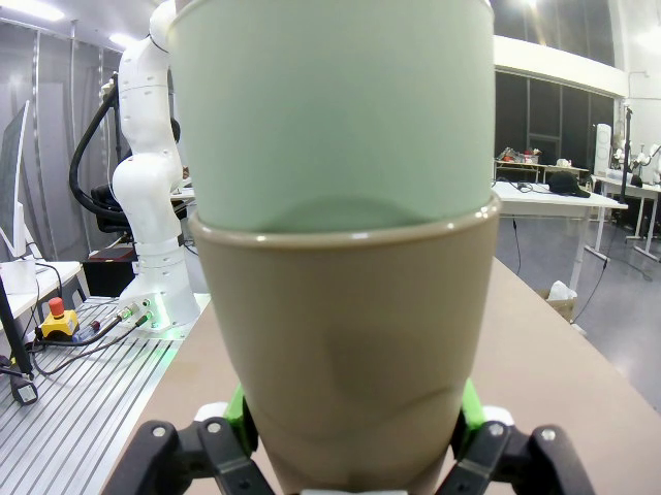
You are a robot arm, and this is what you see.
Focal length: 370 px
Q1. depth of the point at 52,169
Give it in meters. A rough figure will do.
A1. around 3.1 meters

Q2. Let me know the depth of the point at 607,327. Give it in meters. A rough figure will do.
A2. around 2.0 meters

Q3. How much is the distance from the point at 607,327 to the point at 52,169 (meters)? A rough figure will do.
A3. around 5.2 meters

